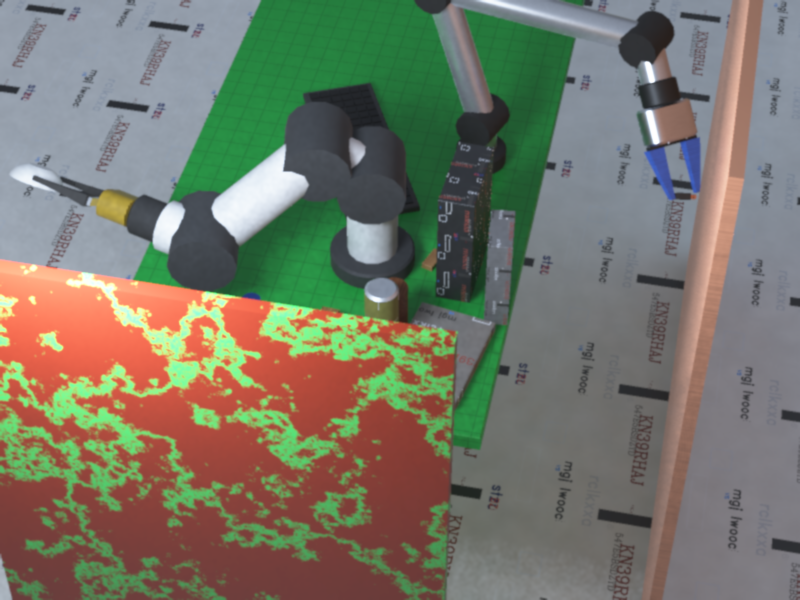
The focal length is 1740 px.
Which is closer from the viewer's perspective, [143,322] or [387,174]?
[143,322]

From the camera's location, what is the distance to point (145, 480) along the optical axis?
7.569 feet

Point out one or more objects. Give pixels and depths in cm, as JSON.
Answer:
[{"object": "box", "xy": [499, 266], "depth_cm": 274.1}]

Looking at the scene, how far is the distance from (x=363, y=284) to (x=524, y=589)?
36.03 inches

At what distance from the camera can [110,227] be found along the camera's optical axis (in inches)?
166.66

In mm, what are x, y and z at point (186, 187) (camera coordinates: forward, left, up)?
(3068, 377, 199)

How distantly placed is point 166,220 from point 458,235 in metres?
0.462

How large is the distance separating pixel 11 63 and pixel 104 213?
2094 mm

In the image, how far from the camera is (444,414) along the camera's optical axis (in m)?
2.087

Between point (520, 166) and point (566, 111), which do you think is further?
point (566, 111)

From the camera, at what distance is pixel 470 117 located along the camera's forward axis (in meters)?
3.015

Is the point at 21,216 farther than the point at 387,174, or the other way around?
the point at 21,216

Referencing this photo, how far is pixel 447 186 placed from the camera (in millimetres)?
2749

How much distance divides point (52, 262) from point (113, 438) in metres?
1.961

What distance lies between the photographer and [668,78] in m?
2.869

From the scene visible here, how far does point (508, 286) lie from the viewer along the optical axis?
9.088 feet

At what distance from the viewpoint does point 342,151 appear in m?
2.713

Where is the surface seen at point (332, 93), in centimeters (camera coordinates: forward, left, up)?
(323.0, 12.6, 38.4)
